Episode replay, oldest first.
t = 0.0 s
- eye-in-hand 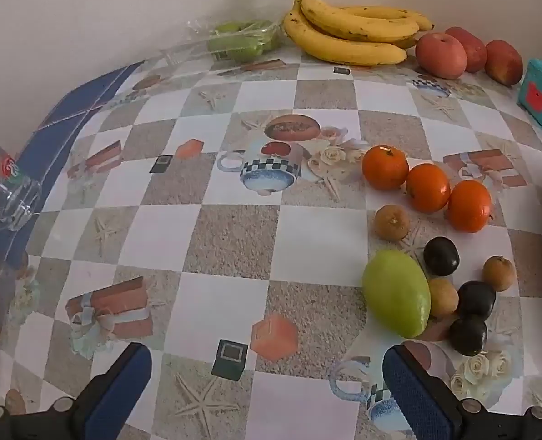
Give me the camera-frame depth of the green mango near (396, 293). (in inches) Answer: around 5.4 inches
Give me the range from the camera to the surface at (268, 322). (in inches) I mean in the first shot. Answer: around 6.7 inches
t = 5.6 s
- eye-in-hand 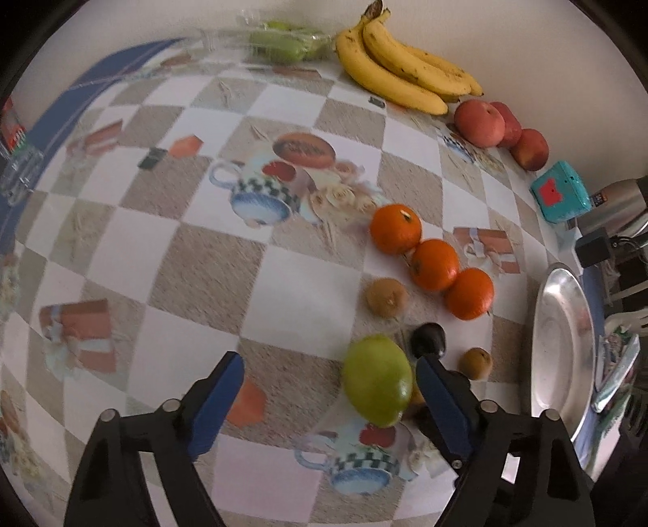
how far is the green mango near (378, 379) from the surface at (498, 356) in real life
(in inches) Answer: around 5.7 inches
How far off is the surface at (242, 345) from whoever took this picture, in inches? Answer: around 5.4 inches
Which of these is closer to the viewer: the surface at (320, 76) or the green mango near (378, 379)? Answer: the green mango near (378, 379)
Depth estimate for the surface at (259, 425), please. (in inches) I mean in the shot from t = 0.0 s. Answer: around 5.2 inches
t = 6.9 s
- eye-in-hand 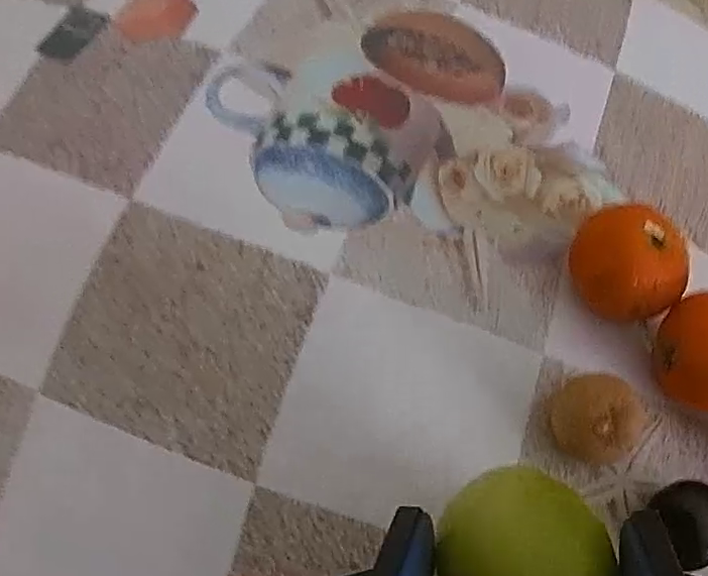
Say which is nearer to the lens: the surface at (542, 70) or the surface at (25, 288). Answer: the surface at (25, 288)
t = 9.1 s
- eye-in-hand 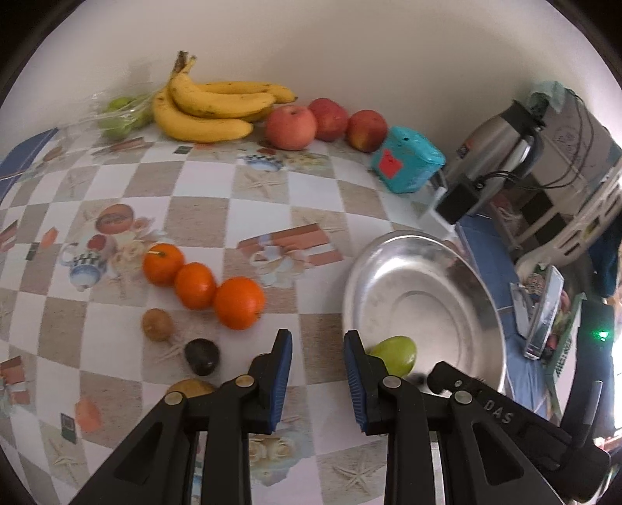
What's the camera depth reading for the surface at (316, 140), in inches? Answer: around 13.8 inches
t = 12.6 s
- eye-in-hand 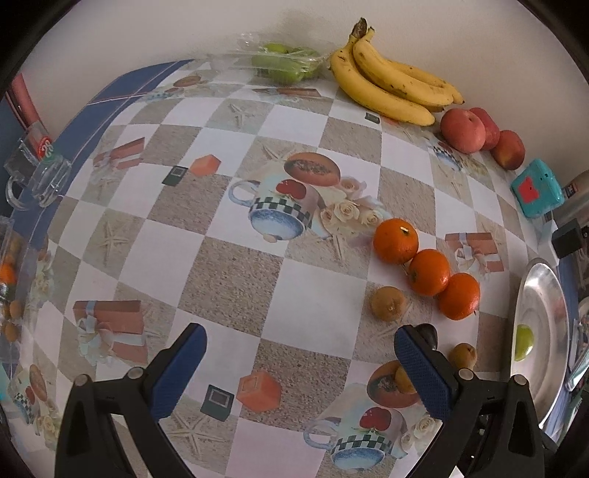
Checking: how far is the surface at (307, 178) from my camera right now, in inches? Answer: around 7.7 inches
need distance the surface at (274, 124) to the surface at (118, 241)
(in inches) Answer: around 7.9 inches
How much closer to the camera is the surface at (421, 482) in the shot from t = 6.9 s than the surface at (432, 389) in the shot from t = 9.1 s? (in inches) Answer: 1.0 inches
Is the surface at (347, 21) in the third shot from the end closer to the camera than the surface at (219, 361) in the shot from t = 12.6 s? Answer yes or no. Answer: no
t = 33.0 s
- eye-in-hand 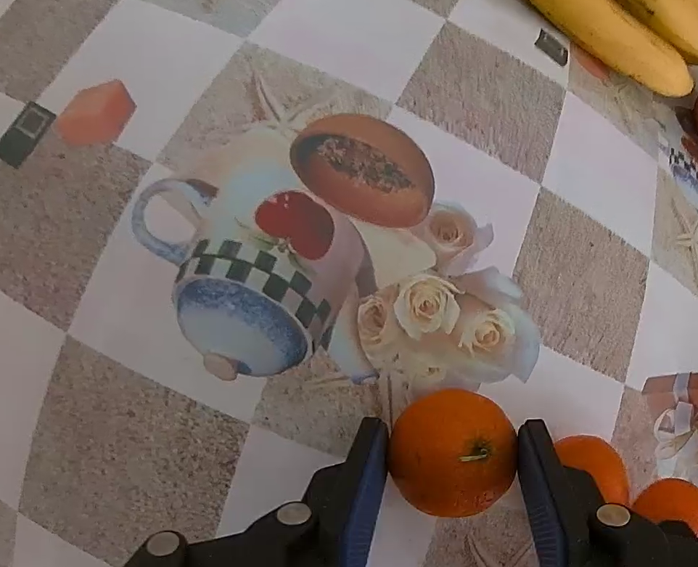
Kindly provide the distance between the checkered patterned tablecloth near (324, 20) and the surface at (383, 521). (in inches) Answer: around 7.4 inches
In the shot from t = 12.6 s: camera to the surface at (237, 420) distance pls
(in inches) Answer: around 4.9 inches
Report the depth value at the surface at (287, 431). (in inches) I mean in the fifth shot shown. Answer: around 4.9 inches
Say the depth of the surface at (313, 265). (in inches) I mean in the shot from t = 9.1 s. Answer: around 9.1 inches
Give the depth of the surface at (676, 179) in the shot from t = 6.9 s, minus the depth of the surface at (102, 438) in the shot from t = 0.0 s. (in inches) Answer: 6.0 inches
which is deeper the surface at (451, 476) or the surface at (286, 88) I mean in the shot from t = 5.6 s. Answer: the surface at (286, 88)
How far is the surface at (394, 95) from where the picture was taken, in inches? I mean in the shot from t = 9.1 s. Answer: around 14.0 inches
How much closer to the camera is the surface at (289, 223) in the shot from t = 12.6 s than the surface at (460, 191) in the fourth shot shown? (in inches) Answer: 3.2 inches
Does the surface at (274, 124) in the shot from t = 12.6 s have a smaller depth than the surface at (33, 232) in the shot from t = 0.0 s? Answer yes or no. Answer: yes
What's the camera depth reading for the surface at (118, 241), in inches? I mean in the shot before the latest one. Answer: around 6.3 inches
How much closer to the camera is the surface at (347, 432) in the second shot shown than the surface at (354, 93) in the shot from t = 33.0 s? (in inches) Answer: 0.9 inches
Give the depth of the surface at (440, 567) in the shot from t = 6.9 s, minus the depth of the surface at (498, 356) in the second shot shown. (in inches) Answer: -2.7 inches
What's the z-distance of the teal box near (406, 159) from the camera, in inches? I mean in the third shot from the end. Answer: around 11.4 inches
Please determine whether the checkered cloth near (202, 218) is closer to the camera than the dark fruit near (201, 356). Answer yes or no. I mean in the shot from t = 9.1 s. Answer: no
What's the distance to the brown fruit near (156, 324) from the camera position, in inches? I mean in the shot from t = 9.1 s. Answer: around 5.5 inches
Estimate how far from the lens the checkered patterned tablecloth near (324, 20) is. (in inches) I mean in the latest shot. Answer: around 6.4 inches
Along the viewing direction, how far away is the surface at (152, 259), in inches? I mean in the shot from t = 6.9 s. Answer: around 6.8 inches
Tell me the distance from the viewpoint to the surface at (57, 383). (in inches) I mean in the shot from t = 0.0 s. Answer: around 6.2 inches
